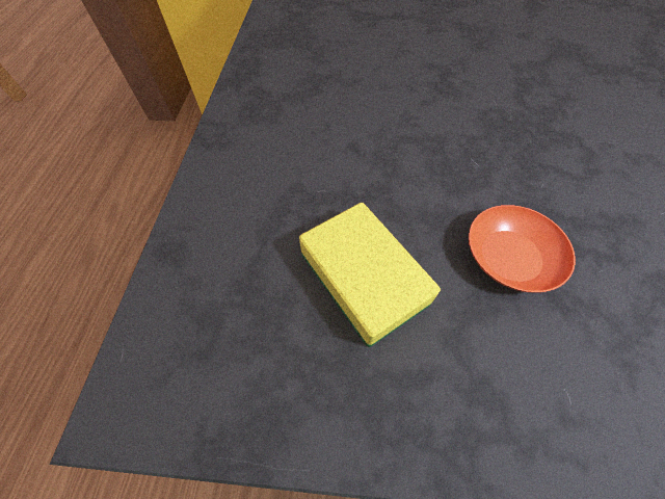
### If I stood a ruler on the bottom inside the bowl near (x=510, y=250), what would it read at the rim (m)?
0.017

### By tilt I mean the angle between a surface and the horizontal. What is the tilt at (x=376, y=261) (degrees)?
0

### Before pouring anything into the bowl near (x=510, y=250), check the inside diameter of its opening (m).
0.087

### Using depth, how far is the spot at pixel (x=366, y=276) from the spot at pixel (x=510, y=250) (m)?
0.147

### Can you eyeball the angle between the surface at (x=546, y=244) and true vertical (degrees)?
54

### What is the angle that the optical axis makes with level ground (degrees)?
59

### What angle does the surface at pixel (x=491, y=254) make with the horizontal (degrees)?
0

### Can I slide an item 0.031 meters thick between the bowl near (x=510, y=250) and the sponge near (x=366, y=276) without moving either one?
Yep

